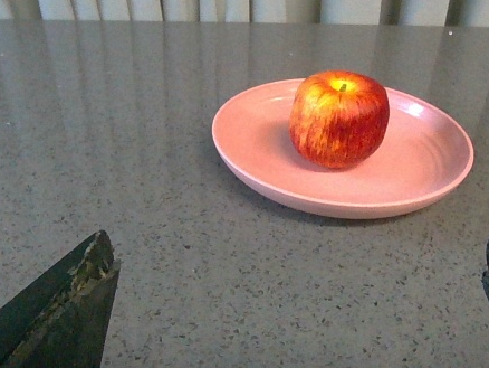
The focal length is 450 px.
### For the apple to be kept by the crop, which half of the frame should be trimmed off, right or left?
left

### Turning the image 90 degrees counterclockwise, in which half would the apple land, bottom or top?
top

### The plate at (422, 159) should sit in the middle of the final image. Trimming is not allowed, only adding canvas: which side, right or left?
right

